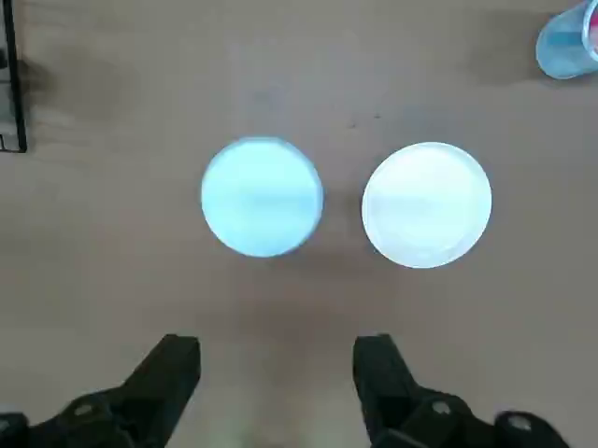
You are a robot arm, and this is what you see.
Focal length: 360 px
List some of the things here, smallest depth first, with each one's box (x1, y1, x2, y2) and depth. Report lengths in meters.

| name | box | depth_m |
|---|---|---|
| blue plastic cup | [536, 0, 598, 79] | 0.437 |
| light blue plate | [200, 137, 323, 258] | 0.511 |
| white plate | [362, 142, 491, 268] | 0.515 |

